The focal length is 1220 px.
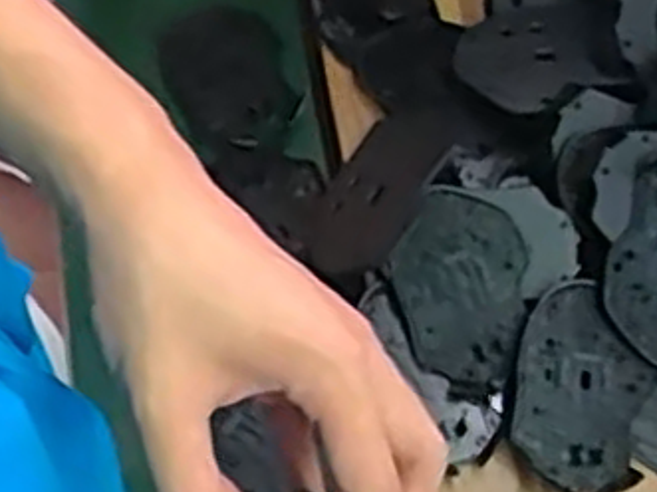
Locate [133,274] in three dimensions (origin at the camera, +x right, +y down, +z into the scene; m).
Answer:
(-0.059, 0.009, 0.373)

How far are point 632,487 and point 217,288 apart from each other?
14.56 inches

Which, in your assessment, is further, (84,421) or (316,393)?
(84,421)

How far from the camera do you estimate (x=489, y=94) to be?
0.732 m

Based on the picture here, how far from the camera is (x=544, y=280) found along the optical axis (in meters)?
0.694

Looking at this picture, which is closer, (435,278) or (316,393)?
(316,393)

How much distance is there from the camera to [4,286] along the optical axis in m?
0.501

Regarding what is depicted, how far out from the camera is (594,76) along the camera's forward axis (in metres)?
0.722

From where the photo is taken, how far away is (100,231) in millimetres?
378

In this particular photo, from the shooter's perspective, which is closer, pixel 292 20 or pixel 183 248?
pixel 183 248

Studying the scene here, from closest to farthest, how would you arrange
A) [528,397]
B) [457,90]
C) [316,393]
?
[316,393], [528,397], [457,90]

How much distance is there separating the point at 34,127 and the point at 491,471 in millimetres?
391

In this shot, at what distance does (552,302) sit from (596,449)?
0.282ft

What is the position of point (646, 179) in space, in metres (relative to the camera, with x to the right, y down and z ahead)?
(0.179, -0.037, 0.689)

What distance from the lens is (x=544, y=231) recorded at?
0.700m

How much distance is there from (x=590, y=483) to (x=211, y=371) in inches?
13.67

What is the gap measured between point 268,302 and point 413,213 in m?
0.342

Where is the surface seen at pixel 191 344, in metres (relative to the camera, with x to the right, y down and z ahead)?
(-0.041, 0.030, 0.367)

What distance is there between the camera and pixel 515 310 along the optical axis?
68.9cm

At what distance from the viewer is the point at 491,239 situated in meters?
0.697

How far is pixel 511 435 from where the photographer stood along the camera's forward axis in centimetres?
66.3

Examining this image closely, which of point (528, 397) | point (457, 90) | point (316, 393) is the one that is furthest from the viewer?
point (457, 90)

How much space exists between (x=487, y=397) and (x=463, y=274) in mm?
71
